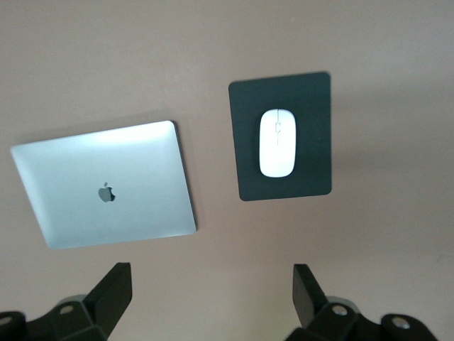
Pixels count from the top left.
> fingertips—the silver laptop @ (109,186) distance? (Unit: inches)
16 inches.
> gripper to the white mouse @ (278,127): go left or go right?
Right.
> How far forward is the white mouse @ (278,127), measured from the fingertips along where the gripper points? (Unit: inches)
11 inches.
